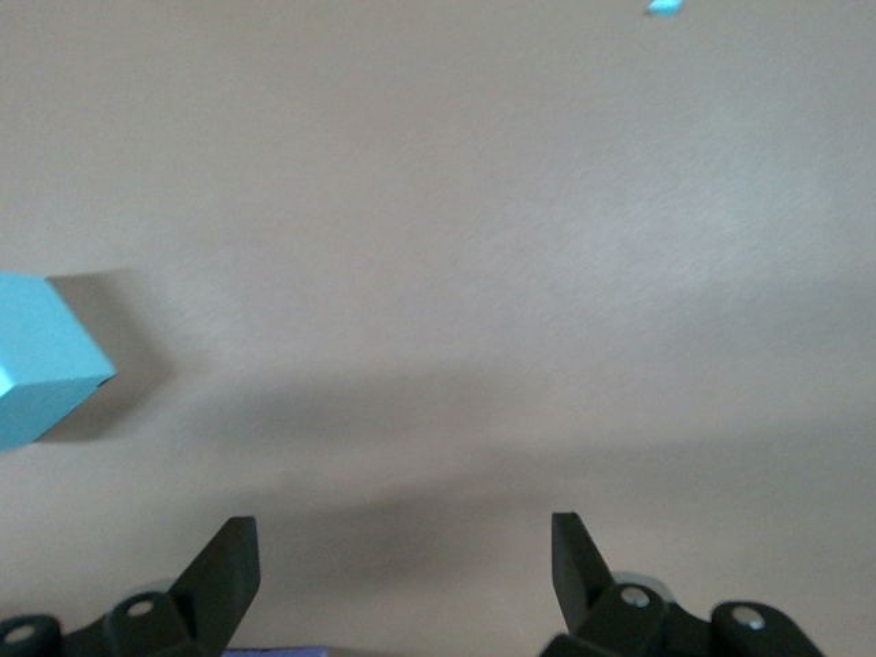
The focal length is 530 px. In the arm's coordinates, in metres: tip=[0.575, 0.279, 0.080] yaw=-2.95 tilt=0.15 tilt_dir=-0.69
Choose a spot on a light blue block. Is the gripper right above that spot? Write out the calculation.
Light blue block: at (52, 366)
Where the gripper would land: (433, 458)
Error right in the image: about -0.160 m
Error up in the image: about 0.046 m
Image right, in the arm's axes = (cos(yaw), sin(yaw)) = (cos(-2.95), sin(-2.95)) = (-0.982, -0.190)
Image up, in the arm's axes = (-sin(yaw), cos(yaw)) = (0.190, -0.982)
Move = error right * image right + error up * image up = -0.160 * (-0.982, -0.190) + 0.046 * (0.190, -0.982) = (0.166, -0.015) m
Target = tip + move = (0.575, 0.279) + (0.166, -0.015) = (0.741, 0.264) m
Length of the move = sqrt(0.166^2 + (-0.015)^2) = 0.167 m
Lined up (within 0.02 m)? 0.167 >= 0.02, so no
